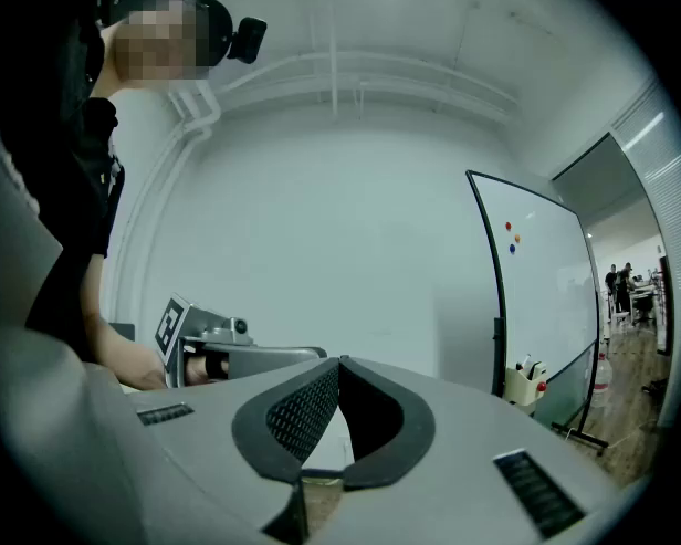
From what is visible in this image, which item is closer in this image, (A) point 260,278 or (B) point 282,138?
(A) point 260,278

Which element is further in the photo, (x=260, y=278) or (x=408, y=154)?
(x=408, y=154)

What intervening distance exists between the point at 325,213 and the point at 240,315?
89.7cm

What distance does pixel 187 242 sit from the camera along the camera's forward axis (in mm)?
1127

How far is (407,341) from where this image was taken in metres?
0.914

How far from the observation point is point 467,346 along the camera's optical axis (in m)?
0.883

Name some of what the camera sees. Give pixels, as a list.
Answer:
- whiteboard (543,283)

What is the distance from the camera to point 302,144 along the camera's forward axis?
4.240ft

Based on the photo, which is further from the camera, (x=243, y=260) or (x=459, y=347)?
(x=243, y=260)

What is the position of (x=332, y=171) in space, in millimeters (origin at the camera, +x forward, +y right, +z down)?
(1199, -64, -792)

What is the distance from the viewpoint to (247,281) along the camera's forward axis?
40.75 inches

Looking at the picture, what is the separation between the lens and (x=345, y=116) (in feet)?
4.523

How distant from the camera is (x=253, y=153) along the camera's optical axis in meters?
1.305

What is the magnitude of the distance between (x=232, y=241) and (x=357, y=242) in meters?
0.911

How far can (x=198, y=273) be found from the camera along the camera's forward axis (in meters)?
1.063

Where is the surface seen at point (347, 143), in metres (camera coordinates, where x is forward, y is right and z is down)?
(1.274, 0.066, -1.154)

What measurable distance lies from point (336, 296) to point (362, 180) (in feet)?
2.889

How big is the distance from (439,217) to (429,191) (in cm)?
23.0
